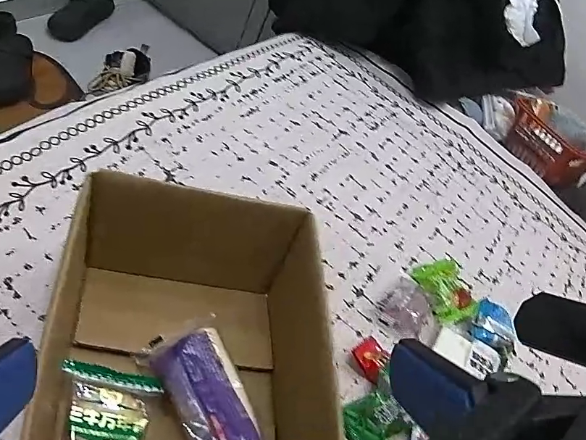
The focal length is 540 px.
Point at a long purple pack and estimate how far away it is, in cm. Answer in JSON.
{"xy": [198, 373], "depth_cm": 31.3}
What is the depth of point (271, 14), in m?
1.40
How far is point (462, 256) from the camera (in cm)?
51.3
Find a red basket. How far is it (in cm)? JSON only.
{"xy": [532, 138], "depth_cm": 69.1}
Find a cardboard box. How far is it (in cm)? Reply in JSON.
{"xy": [153, 256], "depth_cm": 38.6}
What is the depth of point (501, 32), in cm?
70.6
